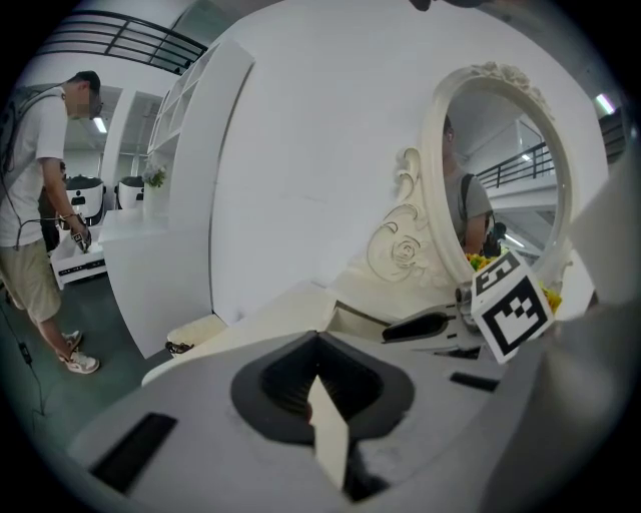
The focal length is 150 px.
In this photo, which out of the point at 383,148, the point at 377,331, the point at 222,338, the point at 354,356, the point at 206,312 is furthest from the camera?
the point at 206,312

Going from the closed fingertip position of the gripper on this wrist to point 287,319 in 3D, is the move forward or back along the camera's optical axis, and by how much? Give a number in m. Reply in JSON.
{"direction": "forward", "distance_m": 0.171}

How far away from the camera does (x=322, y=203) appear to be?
0.451m

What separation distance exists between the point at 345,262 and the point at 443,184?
316mm

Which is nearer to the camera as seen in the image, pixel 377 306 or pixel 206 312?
pixel 377 306

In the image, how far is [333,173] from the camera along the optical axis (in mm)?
415

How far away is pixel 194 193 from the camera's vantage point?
0.614m

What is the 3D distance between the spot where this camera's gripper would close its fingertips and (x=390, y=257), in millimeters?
261

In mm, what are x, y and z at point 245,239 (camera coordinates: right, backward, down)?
(-335, -633, -77)

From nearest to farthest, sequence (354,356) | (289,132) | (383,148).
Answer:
(354,356), (383,148), (289,132)

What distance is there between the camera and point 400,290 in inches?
13.08

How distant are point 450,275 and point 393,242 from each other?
0.153 metres

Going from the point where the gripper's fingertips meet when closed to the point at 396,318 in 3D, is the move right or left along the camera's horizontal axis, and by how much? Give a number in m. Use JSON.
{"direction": "right", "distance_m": 0.116}

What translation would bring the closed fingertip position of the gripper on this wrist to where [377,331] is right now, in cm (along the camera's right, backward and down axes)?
(9.4, -13.9, 8.2)

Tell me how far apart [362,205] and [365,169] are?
99 mm

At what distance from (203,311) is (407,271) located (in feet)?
3.906

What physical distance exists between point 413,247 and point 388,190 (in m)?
0.159

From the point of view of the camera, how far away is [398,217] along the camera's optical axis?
12.02 inches

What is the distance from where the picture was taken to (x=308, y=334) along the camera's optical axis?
9.8cm

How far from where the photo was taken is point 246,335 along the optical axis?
0.224m

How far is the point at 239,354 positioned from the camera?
0.218ft

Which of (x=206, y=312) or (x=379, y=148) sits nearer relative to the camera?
(x=379, y=148)

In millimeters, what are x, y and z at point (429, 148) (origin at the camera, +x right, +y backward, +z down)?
(230, -238, -230)

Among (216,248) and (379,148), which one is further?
(216,248)

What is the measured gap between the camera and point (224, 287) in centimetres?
78.7

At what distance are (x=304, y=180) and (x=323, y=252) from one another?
0.803ft

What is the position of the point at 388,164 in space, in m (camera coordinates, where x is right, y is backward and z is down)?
(0.169, -0.327, -0.233)
